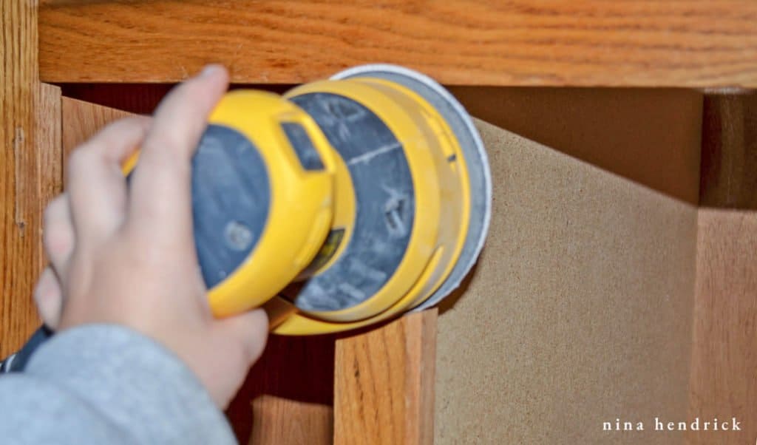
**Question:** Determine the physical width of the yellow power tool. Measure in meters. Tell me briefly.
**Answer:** roughly 0.117 meters

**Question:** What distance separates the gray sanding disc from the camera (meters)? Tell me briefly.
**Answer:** It's about 0.679 meters away.

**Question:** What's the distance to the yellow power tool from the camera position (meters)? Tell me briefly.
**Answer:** 0.608 meters or so.

